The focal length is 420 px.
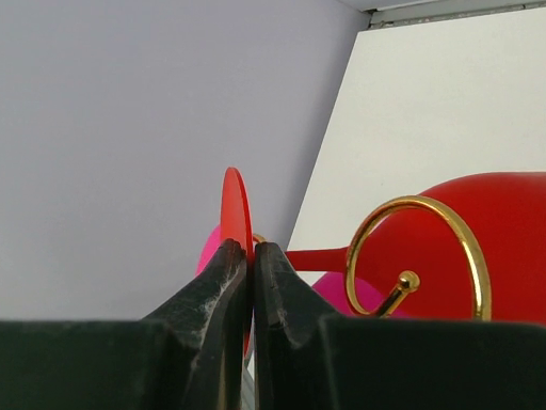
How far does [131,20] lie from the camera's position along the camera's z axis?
0.613 meters

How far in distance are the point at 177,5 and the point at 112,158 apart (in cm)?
26.1

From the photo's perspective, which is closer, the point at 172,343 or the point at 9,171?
the point at 172,343

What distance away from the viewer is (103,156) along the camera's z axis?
0.658 m

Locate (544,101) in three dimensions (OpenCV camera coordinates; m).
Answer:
(0.285, -0.108, 0.442)

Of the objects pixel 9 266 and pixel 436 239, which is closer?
pixel 436 239

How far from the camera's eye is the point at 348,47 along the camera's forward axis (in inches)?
31.04

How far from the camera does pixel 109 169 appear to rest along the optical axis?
0.667 metres

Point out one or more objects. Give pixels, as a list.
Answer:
- wine glass rack (416,200)
- red wine glass (539,227)

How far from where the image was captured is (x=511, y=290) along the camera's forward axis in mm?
168

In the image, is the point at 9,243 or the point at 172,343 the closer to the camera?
the point at 172,343

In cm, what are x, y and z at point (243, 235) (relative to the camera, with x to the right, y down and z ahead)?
(-1.0, 1.0, 13.7)

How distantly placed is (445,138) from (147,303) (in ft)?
1.897

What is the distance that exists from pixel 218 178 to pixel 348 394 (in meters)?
0.737

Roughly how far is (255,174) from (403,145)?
0.288 meters

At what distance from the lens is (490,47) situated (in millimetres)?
512

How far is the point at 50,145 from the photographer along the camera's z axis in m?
0.618

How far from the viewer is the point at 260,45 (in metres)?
0.713
